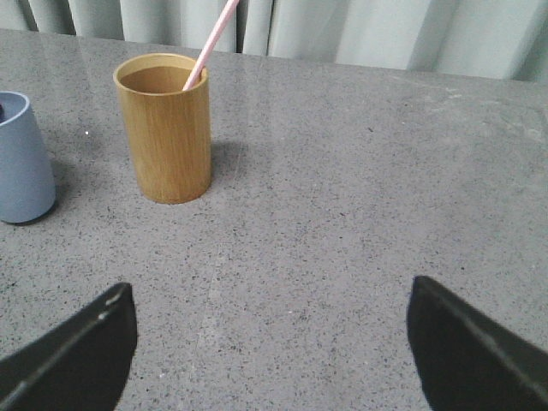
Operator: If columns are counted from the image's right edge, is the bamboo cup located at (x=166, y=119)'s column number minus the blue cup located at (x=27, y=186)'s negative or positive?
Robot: Negative
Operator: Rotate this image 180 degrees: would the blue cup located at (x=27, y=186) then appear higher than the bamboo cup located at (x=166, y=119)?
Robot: Yes
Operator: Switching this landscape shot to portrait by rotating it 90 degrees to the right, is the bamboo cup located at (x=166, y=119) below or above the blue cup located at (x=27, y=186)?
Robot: Below
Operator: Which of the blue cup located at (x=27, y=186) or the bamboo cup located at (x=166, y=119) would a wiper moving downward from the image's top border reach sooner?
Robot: The bamboo cup
